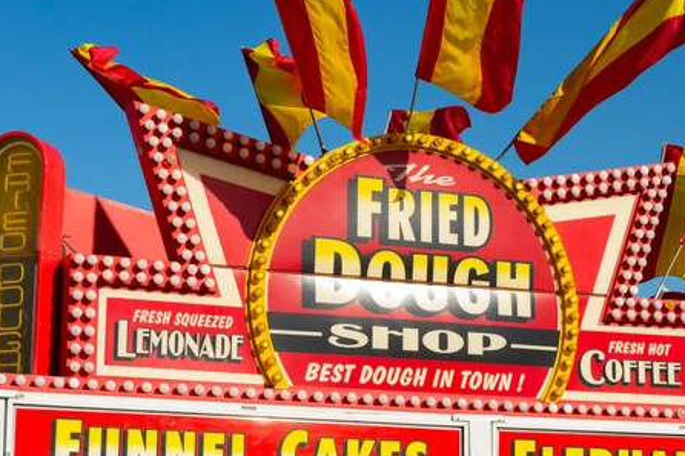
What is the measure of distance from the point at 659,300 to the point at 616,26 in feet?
11.9

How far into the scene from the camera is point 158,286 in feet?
49.2

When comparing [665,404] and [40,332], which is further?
[665,404]

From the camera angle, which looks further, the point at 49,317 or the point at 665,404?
the point at 665,404

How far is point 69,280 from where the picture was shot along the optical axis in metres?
14.5

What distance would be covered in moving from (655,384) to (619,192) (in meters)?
2.56

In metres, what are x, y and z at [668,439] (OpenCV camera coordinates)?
(3.92, 2.55, 15.93)

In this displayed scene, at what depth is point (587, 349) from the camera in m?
16.9

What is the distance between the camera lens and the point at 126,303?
1484cm

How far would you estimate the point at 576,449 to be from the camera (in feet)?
50.9

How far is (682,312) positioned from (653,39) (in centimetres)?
360

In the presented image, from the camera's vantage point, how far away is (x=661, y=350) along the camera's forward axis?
56.8 feet

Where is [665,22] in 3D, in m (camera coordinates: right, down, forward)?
(4.23, -2.69, 17.36)

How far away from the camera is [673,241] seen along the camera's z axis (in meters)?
21.9

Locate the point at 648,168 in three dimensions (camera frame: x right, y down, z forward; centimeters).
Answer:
(412, -81, 1784)

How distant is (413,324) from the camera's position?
16.1 meters

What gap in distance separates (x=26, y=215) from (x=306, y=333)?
346 cm

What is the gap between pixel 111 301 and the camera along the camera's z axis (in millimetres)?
14751

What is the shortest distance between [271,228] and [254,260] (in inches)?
17.9

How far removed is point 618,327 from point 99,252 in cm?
678
